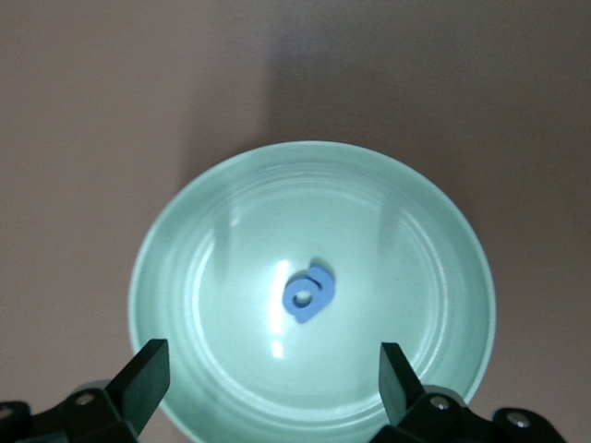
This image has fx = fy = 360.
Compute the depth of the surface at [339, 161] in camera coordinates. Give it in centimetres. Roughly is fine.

18 cm, roughly.

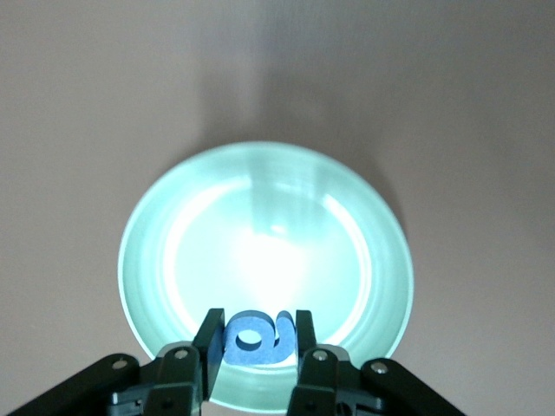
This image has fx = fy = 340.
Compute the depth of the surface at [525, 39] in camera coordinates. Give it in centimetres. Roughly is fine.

20 cm, roughly.

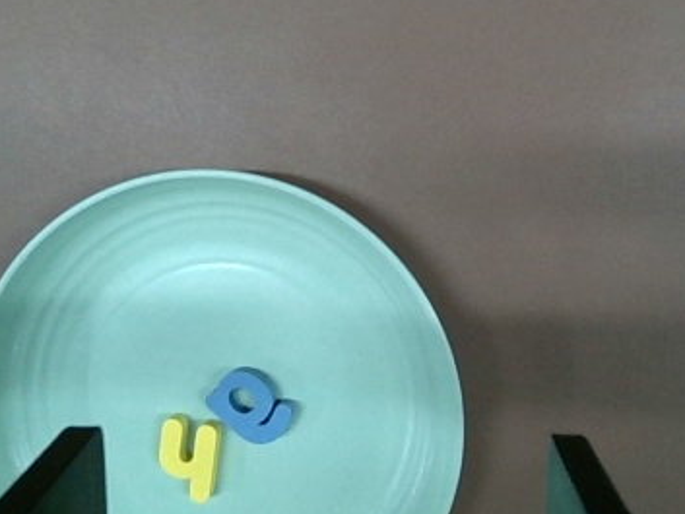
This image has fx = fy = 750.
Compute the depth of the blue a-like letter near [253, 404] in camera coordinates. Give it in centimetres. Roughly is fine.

32 cm, roughly.

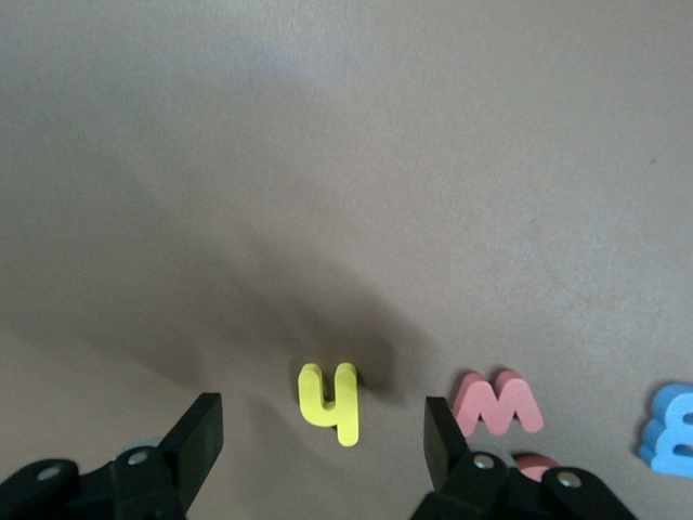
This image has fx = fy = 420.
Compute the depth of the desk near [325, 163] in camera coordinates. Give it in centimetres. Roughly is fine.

16 cm, roughly.

